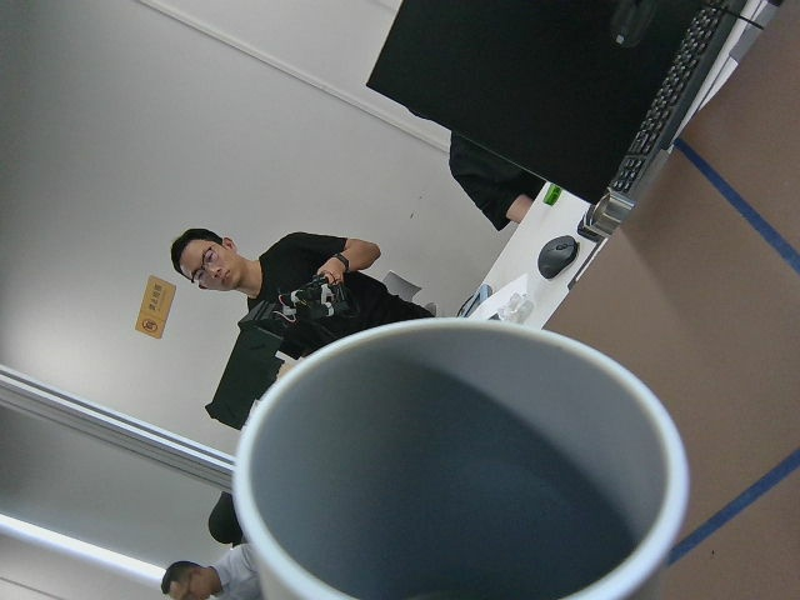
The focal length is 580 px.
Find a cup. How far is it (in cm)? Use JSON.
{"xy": [451, 459], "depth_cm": 14.7}
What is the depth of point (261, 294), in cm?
203.4
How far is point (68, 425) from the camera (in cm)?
94.9
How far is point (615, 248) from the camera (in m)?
0.694
